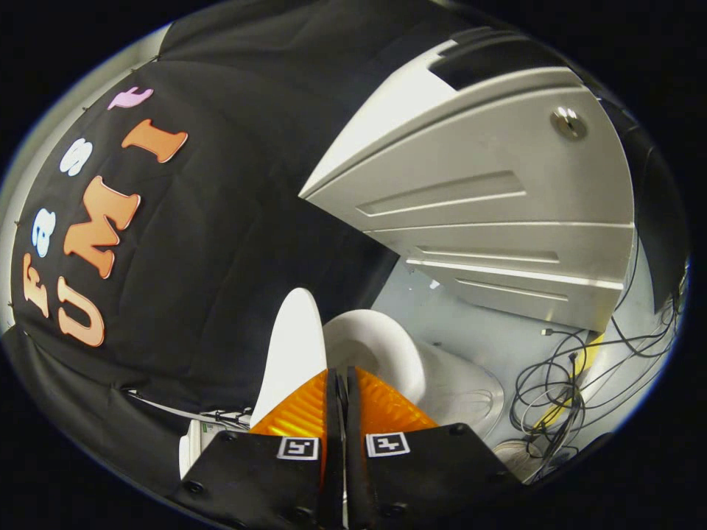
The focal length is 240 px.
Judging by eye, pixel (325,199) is 14 inches from the camera.
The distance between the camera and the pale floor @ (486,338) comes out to 24 inches.
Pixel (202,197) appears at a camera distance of 32 inches.
